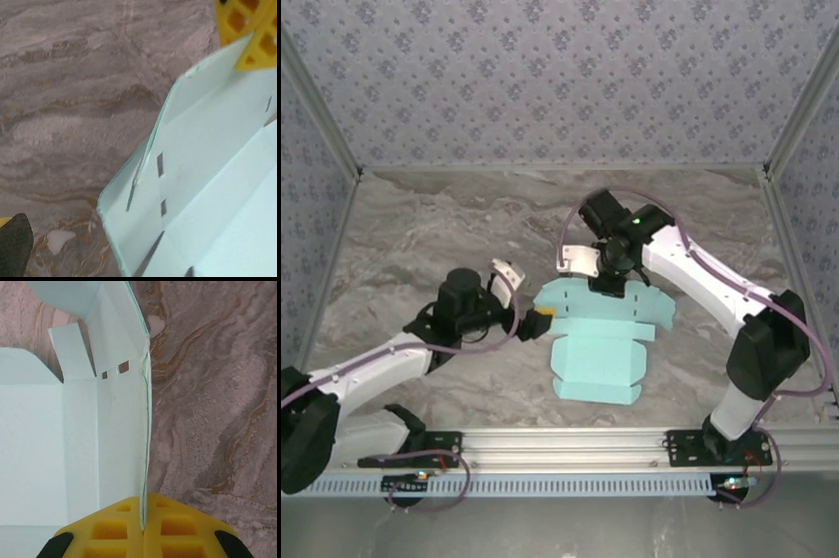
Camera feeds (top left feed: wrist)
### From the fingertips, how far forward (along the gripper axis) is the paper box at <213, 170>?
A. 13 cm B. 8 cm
A

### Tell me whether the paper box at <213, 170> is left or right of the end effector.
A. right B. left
A

